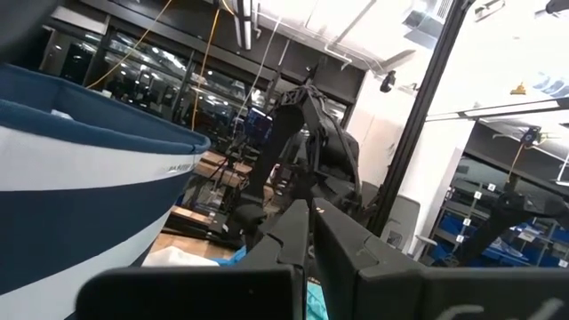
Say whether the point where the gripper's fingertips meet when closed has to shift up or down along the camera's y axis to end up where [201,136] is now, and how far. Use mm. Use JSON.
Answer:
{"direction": "up", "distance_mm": 64}

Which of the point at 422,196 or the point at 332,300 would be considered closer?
the point at 332,300

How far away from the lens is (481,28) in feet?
11.144

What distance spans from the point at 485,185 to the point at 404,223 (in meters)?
2.748

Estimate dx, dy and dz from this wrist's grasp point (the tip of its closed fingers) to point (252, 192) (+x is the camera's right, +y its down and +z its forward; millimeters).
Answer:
(-102, 59, 654)

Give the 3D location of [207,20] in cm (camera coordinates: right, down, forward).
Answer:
(-139.5, -252.1, 504.6)

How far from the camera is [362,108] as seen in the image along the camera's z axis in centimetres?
516.2

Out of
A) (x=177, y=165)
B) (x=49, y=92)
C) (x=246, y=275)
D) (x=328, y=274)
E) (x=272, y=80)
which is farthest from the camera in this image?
(x=272, y=80)

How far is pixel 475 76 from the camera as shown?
3.750m

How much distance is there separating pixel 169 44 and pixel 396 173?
5207mm

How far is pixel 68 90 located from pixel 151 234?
0.309 meters

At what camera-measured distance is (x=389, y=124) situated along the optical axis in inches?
202.34

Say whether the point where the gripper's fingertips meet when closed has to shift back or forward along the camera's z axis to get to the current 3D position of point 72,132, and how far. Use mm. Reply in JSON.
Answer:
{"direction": "forward", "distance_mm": 26}

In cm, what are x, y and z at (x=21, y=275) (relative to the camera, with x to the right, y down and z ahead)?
(-14.6, 6.2, 15.7)

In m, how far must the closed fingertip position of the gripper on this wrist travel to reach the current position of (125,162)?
0.138

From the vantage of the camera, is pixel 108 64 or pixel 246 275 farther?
pixel 108 64

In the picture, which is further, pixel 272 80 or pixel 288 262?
pixel 272 80

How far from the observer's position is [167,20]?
195.69 inches

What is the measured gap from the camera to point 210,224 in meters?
0.825

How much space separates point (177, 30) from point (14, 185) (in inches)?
222.54

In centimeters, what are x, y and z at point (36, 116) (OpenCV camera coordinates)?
(-10.5, -2.0, 11.9)

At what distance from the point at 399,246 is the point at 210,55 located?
4.257 meters

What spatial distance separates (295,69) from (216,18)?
1.658 metres

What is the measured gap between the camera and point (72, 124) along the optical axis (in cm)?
13.4

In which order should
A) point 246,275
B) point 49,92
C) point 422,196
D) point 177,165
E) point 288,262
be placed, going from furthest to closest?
point 422,196 > point 49,92 > point 177,165 > point 288,262 > point 246,275

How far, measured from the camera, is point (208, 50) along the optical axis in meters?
5.038

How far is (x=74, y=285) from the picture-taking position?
212mm
